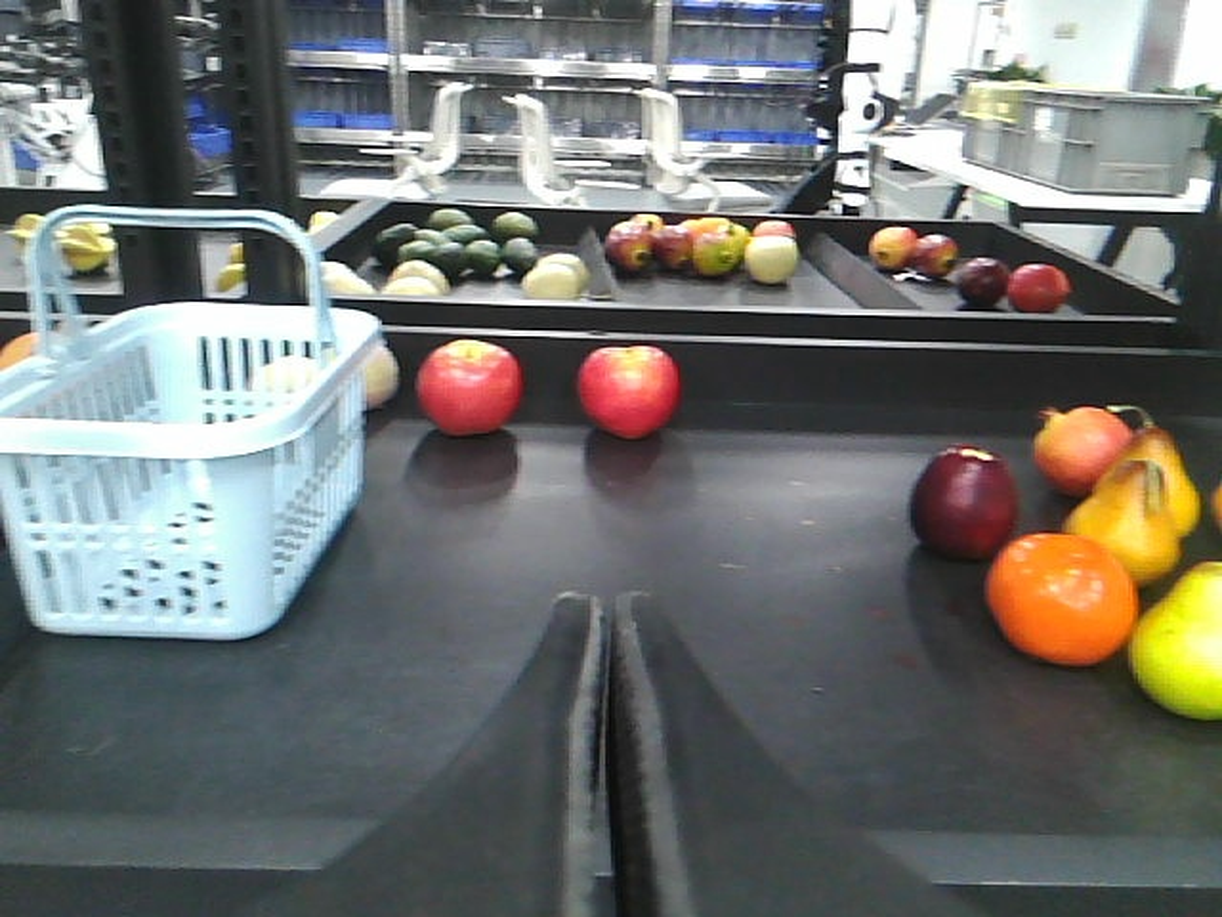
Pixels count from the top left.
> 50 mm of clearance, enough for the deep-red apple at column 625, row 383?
Nope.
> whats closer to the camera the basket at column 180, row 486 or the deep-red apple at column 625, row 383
The basket.
